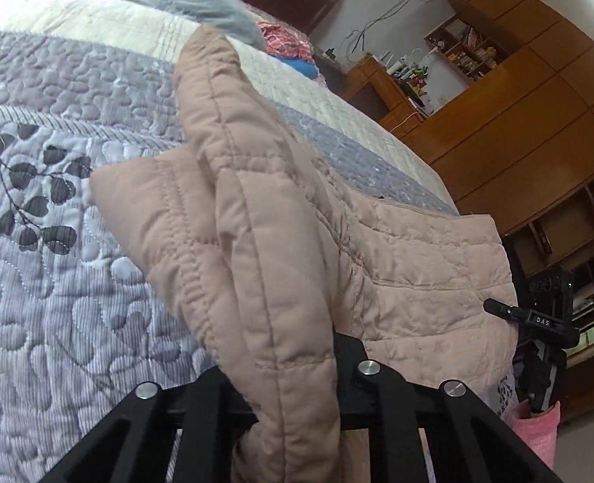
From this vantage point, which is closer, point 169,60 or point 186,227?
point 186,227

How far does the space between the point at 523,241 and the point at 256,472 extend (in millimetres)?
2093

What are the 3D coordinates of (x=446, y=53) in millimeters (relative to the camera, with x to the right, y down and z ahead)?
(1540, -1943, 2117)

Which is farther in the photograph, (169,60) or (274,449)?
(169,60)

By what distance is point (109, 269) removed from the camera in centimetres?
14.3

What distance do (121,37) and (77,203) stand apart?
266 mm

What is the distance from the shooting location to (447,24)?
6.783 ft

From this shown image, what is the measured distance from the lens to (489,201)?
151.1 centimetres

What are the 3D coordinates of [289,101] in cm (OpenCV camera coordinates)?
(-1.3, -22.3, 40.9)

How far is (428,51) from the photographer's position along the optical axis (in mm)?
2358

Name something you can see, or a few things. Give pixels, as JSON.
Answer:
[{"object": "bed", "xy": [24, 250]}]

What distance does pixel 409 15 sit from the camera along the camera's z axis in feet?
6.658

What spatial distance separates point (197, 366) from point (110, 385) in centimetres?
5.6

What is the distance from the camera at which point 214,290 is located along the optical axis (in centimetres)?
8.3

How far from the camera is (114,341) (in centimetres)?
12.7

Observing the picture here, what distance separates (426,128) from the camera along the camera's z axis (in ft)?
6.286

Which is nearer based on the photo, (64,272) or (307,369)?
(307,369)

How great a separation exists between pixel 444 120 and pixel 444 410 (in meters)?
2.257
